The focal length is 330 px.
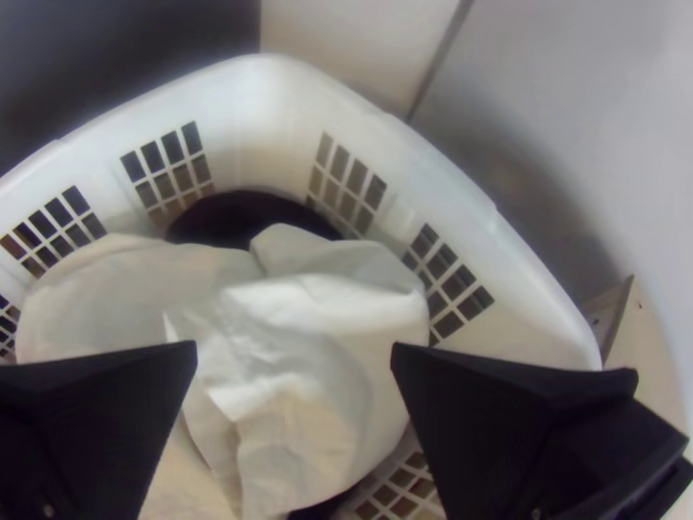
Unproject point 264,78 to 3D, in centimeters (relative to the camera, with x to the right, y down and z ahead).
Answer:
(-7.5, -18.0, 28.6)

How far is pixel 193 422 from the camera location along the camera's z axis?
16.5cm

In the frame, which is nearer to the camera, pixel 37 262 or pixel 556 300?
pixel 556 300

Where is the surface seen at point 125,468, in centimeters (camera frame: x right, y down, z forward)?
(-4.9, 5.0, 5.4)

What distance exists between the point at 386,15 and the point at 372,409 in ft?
1.947

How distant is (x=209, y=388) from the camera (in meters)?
0.159

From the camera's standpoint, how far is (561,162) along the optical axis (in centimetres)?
37.0

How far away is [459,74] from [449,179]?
324mm

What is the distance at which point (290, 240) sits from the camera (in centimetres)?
24.5

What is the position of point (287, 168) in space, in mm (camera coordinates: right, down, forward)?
(-61, -98, 339)

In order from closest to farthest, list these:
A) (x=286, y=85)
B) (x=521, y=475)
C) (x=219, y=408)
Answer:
(x=521, y=475), (x=219, y=408), (x=286, y=85)

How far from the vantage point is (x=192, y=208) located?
323 mm

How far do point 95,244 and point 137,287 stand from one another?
79mm

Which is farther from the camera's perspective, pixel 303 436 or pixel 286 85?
pixel 286 85

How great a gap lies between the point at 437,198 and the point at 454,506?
0.649ft

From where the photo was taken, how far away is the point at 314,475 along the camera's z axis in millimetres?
184

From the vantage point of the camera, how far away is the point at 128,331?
8.06 inches

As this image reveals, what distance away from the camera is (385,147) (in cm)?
24.3

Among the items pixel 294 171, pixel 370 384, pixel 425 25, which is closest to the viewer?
pixel 370 384

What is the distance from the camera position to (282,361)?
183 millimetres

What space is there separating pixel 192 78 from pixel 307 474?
13.47 inches

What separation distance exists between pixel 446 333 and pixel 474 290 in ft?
0.198

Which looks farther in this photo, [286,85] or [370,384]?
[286,85]
